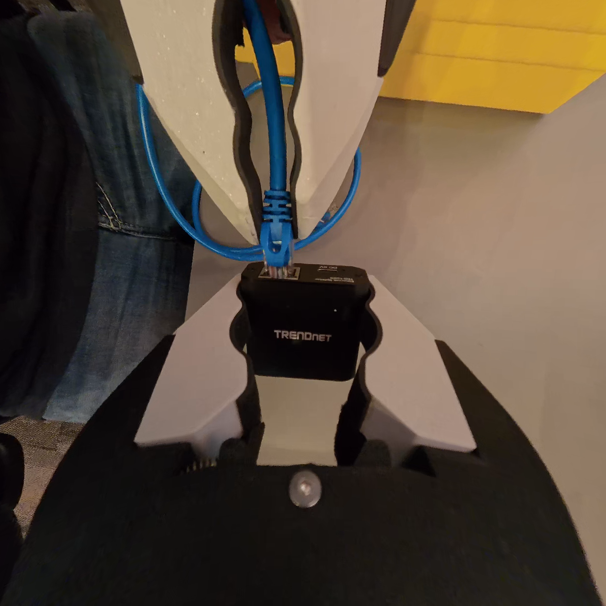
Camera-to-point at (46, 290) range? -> 25.6 centimetres.
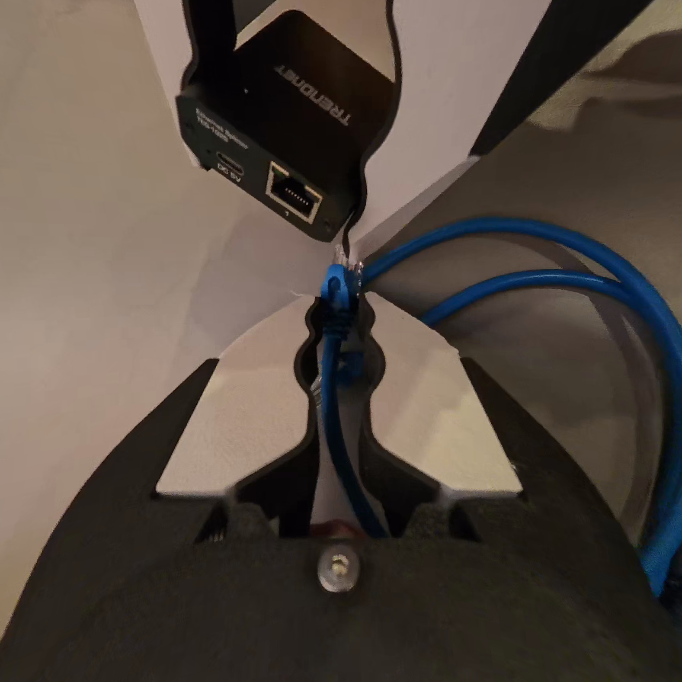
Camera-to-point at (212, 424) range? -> 7.6 centimetres.
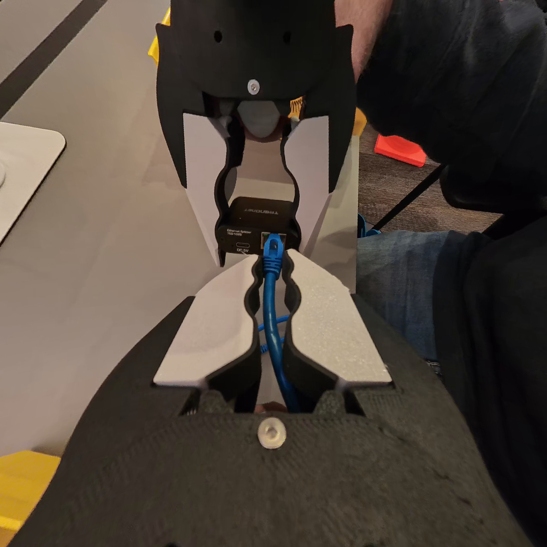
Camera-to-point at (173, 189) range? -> 33.4 centimetres.
